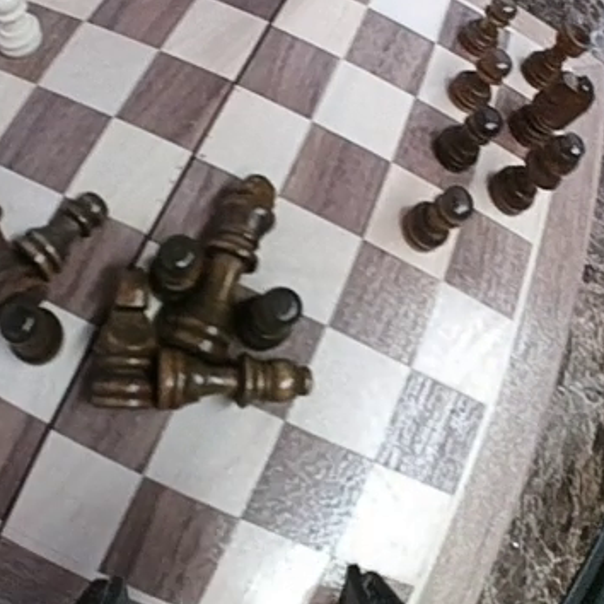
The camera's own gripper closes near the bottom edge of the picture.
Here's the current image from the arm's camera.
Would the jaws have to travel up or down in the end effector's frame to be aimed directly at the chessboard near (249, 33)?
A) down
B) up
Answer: B) up
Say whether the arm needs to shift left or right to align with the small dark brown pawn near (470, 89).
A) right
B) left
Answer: A) right
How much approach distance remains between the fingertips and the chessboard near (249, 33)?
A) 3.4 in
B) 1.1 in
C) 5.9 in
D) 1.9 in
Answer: C) 5.9 in
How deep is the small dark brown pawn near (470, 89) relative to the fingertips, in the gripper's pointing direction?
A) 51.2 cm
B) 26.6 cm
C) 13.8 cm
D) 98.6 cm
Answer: C) 13.8 cm
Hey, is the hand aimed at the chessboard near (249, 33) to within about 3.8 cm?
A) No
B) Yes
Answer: A) No
